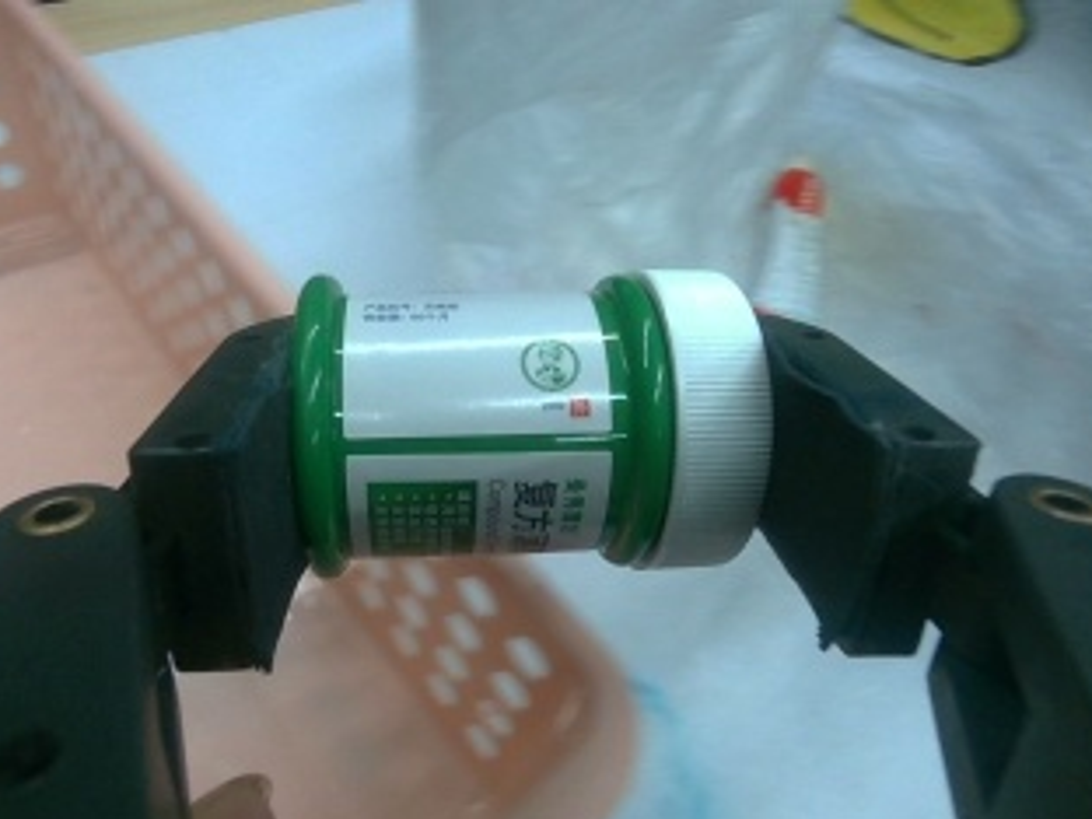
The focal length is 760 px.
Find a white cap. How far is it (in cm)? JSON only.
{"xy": [715, 341], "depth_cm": 8.5}
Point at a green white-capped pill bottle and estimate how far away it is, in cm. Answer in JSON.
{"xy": [530, 421], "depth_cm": 8.2}
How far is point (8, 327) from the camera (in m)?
0.25
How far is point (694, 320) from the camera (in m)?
0.09
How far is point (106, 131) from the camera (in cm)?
20.5
